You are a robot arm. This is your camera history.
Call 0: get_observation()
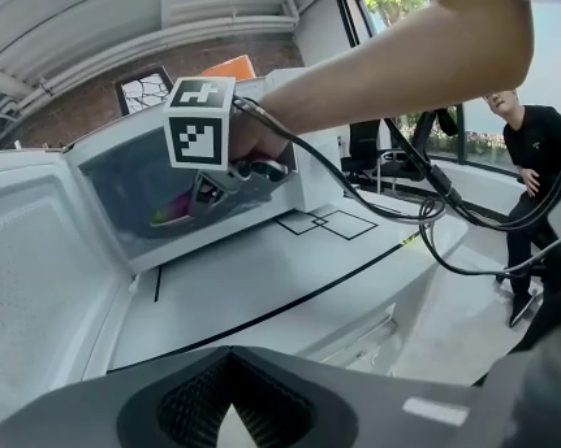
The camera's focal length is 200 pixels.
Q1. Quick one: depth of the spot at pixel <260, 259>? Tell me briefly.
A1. About 29.0 cm from the camera.

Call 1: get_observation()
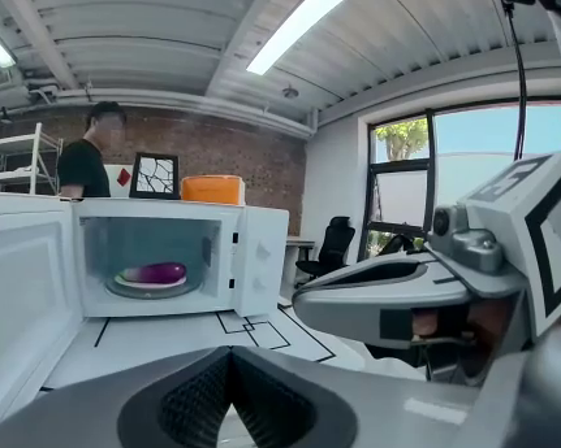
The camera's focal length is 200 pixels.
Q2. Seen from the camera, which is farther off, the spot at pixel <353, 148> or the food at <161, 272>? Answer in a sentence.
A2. The farther one is the spot at pixel <353, 148>.

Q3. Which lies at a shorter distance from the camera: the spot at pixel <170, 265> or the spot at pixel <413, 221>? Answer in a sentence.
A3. I'd say the spot at pixel <170, 265>.

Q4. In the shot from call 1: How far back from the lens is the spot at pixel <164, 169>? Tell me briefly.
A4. Somewhere near 42.4 cm.

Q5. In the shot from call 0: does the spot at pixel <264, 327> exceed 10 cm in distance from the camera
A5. yes

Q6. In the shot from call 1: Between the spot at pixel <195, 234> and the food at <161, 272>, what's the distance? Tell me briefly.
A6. 20.8 cm

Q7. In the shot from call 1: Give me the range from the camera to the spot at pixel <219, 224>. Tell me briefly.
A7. Roughly 39.8 cm.

